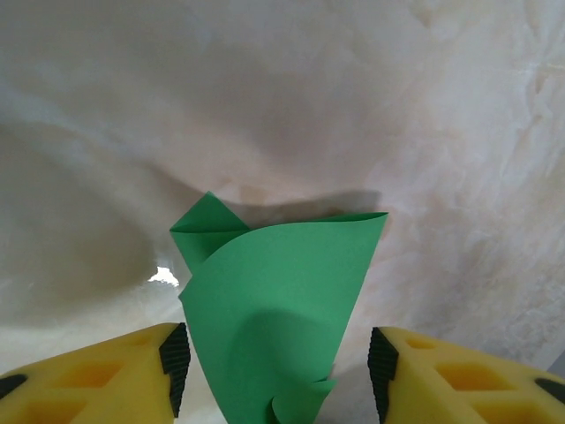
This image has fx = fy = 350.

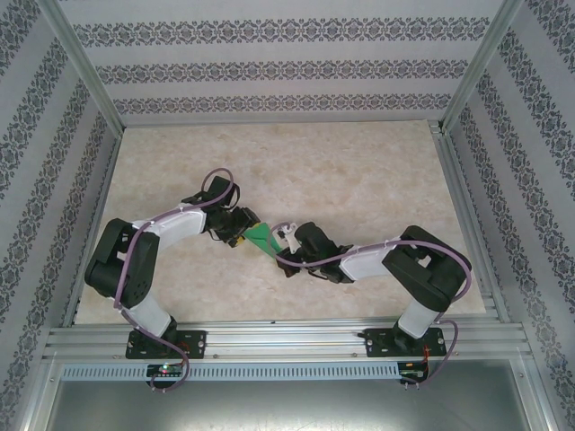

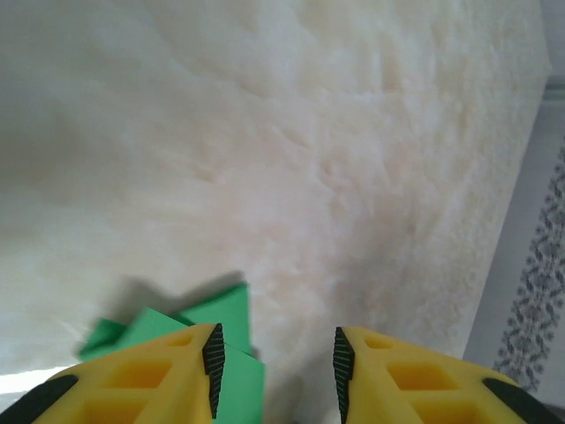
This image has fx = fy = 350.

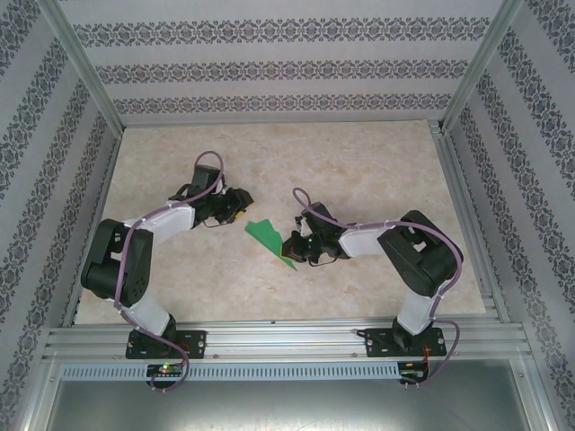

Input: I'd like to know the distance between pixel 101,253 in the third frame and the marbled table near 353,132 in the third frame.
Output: 162mm
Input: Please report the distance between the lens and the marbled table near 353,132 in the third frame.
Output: 222mm
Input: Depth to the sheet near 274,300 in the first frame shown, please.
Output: 127mm
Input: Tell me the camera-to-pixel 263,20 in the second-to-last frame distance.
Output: 154mm
